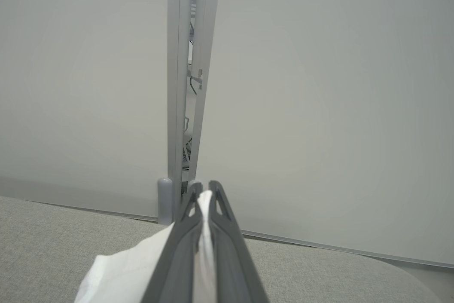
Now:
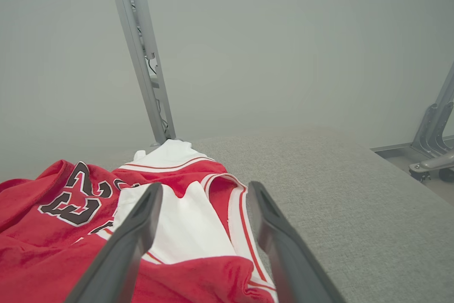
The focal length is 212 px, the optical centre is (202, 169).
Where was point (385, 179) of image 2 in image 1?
out of view
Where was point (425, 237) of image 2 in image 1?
out of view
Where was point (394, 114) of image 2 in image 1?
out of view
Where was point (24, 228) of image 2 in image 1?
out of view
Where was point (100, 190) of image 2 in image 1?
out of view
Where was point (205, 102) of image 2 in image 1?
[271, 152]
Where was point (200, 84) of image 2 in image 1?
[274, 128]
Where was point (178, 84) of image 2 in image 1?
[243, 118]
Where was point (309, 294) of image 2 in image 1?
on the gripper
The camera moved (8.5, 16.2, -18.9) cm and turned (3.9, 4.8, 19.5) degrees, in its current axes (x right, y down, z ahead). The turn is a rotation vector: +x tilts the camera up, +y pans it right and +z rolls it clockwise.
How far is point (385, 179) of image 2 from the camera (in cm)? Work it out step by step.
Match in image 1: out of view, so can't triangulate
Depth ~ 26.4 cm
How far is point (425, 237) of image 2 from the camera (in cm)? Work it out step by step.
Match in image 1: out of view, so can't triangulate
Depth ~ 18.9 cm
